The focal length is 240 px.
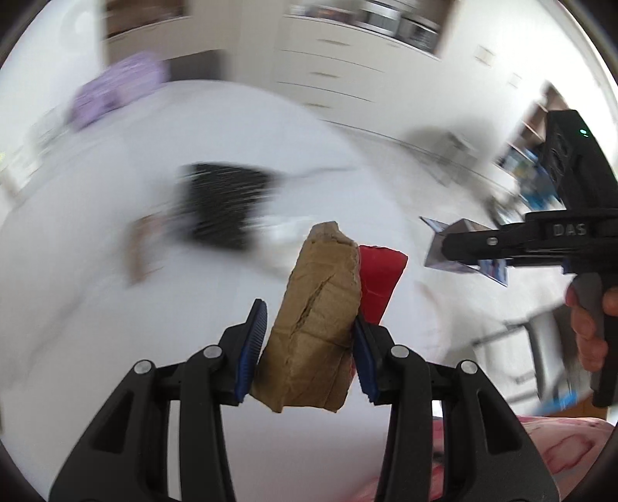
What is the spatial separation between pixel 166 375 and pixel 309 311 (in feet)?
0.19

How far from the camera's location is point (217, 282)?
259mm

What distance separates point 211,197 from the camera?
0.27 meters

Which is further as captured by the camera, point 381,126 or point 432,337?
point 381,126

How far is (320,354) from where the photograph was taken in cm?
8.0

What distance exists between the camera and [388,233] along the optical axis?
34.3 centimetres

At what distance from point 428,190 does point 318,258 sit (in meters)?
1.96

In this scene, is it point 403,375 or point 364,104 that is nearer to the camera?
point 403,375

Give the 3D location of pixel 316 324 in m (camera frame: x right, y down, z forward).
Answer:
(0.004, 0.026, 0.081)

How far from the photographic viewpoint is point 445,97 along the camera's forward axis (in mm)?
1474

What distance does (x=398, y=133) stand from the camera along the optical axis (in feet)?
6.27

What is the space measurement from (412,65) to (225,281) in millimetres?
2079

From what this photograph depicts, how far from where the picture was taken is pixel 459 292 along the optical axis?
123.5 centimetres

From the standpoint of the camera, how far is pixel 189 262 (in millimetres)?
265

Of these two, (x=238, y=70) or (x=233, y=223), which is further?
(x=238, y=70)

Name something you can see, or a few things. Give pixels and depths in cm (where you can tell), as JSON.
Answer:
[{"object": "round white table", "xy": [116, 270], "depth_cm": 23.7}, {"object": "black mesh", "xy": [224, 205]}]

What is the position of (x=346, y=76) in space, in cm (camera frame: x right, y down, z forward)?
(33.2, -141.2, 151.8)

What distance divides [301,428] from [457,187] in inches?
92.88
